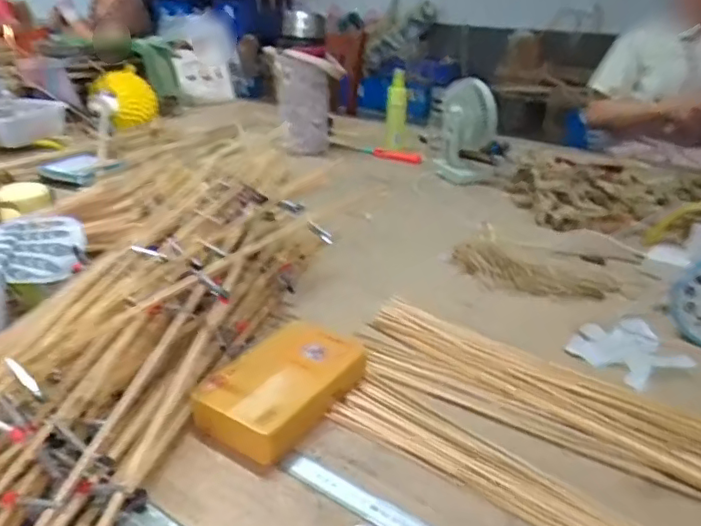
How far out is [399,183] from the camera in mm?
1373

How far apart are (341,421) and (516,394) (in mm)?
200

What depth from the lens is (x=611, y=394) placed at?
65.7 cm

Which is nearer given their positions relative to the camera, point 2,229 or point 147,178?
point 2,229

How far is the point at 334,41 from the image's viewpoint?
7.247ft

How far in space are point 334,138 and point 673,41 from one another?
92.6cm

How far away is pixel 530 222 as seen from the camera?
1.138 m

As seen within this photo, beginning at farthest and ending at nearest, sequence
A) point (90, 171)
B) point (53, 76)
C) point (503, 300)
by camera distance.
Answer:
point (53, 76) > point (90, 171) > point (503, 300)

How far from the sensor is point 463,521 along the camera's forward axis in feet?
1.659

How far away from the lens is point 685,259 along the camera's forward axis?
917mm

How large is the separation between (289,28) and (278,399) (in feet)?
3.590

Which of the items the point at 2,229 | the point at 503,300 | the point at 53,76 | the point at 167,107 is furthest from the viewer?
the point at 167,107

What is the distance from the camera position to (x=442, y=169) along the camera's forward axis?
1381mm

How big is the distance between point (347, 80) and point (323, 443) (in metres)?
1.893

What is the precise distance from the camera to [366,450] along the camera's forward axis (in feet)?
1.898

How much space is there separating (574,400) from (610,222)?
1.755 ft

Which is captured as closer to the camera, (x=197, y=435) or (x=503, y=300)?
(x=197, y=435)

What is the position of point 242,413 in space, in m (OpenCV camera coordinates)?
(-0.102, 0.141, 0.548)

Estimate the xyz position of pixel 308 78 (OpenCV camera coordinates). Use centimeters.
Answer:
(-10.5, -45.8, 146.0)

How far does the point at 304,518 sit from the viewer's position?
0.494 meters

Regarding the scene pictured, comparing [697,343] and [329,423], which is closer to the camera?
[329,423]

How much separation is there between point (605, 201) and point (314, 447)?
87.2cm

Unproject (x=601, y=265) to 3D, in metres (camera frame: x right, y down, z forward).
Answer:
(0.402, 0.004, 0.980)
